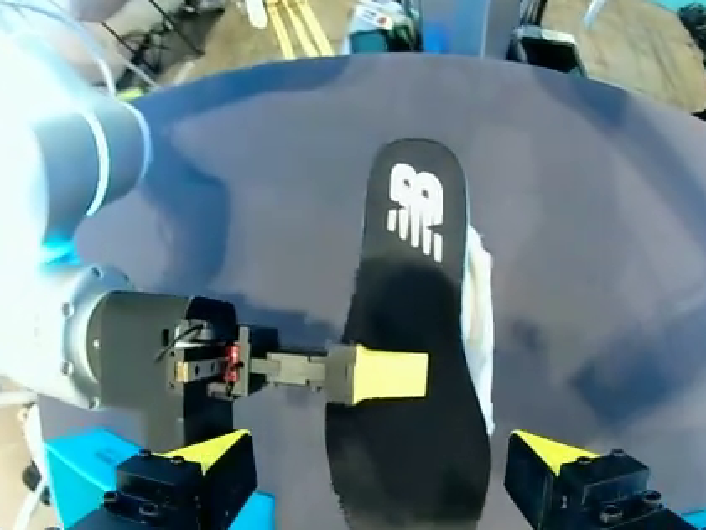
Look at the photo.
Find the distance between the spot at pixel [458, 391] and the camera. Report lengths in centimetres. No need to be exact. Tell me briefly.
Close to 16 cm.
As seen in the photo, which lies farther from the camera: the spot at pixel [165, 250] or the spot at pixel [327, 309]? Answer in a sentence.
My answer is the spot at pixel [165, 250].
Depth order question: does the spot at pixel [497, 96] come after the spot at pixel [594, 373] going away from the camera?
yep
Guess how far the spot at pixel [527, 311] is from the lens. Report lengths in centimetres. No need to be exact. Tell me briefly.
About 37 cm from the camera.
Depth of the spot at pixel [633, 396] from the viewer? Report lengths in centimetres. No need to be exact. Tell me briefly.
31 cm from the camera.
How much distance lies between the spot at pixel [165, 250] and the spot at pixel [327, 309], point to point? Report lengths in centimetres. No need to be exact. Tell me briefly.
Close to 28 cm.
